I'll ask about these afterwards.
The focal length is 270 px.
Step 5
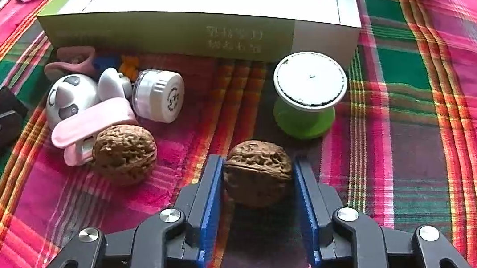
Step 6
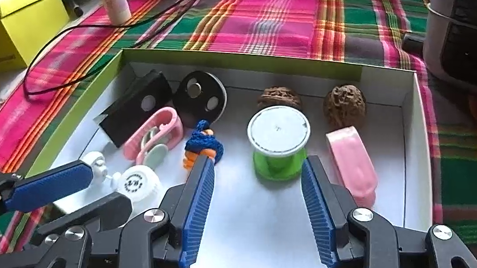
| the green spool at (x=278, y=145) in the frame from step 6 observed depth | 14 centimeters |
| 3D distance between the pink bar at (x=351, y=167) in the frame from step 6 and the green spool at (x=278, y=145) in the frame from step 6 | 4 centimeters |
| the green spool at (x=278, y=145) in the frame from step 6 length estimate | 4 centimeters |
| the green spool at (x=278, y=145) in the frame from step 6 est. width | 3 centimeters |
